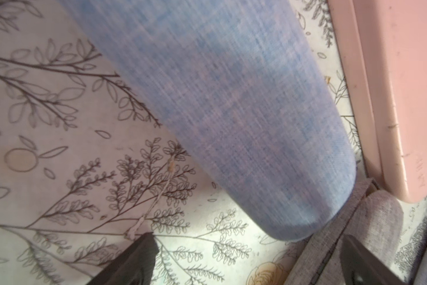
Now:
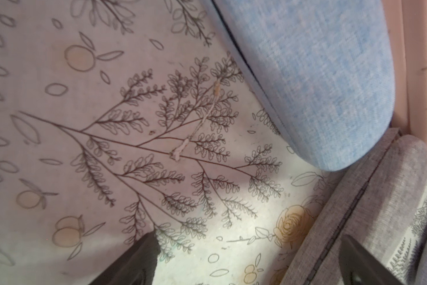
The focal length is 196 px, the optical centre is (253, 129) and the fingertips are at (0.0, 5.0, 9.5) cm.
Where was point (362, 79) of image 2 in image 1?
[310, 164]
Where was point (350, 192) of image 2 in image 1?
[318, 253]
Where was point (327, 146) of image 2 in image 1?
[281, 225]
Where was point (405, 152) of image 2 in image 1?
[372, 215]
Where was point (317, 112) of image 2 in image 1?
[264, 200]
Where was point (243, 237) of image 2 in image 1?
out of view
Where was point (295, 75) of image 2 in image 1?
[236, 171]
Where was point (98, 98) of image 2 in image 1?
[43, 194]
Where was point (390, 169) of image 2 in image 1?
[357, 233]
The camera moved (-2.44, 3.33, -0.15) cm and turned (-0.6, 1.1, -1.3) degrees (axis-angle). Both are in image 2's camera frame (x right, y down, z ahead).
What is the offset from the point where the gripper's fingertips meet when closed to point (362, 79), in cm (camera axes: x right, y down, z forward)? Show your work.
In image 1: (310, 164)
Lens distortion: small
With the camera's turn undone = (310, 164) rotated by (0.6, -1.1, 1.3) degrees = (305, 163)
Parallax in y = 163 - 79 = 84 px
Pixels from centre = 163 - 129 = 34 px
Depth = (focal length * move down - pixels from centre * move ahead) / parallax = (196 * 3.33 - 34 * (-0.15)) / 84 = (652.68 - (-5.1)) / 84 = 657.78 / 84 = 7.8 cm
Right of the camera = (x - centre x) * depth / focal length = (362 - 253) * 7.8 / 196 = 4.3 cm
Down from the camera = (y - centre y) * depth / focal length = (79 - 129) * 7.8 / 196 = -2.0 cm
Offset = (right, down, depth) - fingertips = (4.3, -2.0, 7.8) - (0.0, 5.0, 9.5) = (4.3, -7.0, -1.7) cm
Would closing now pinch that exact spot? no
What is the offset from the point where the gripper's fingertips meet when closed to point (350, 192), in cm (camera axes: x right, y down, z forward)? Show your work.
In image 1: (318, 253)
Lens distortion: small
With the camera's turn undone = (318, 253) rotated by (0.6, -1.1, 1.3) degrees = (311, 251)
Parallax in y = 251 - 192 = 59 px
Pixels from centre = 251 - 129 = 122 px
Depth = (focal length * move down - pixels from centre * move ahead) / parallax = (196 * 3.33 - 122 * (-0.15)) / 59 = (652.68 - (-18.3)) / 59 = 670.98 / 59 = 11.4 cm
Right of the camera: about 5.6 cm
Down from the camera: about 3.4 cm
Offset = (right, down, depth) - fingertips = (5.6, 3.4, 11.4) - (0.0, 5.0, 9.5) = (5.6, -1.6, 1.9) cm
Would closing now pinch that exact spot? no
